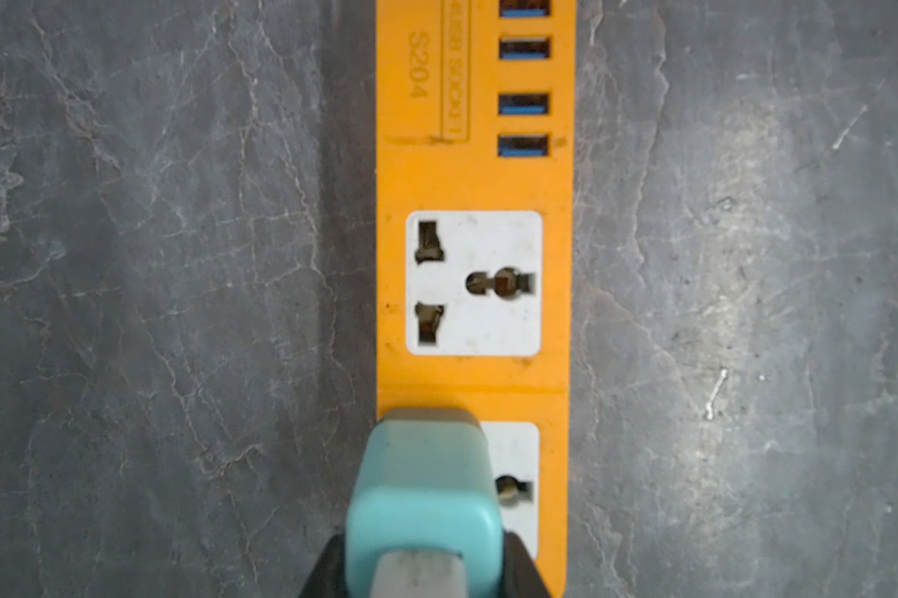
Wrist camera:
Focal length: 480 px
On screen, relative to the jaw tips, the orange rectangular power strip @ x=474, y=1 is higher.
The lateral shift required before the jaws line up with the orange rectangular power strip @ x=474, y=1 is 1.4 cm to the right.
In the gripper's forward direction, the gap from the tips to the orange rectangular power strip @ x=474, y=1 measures 7.1 cm.
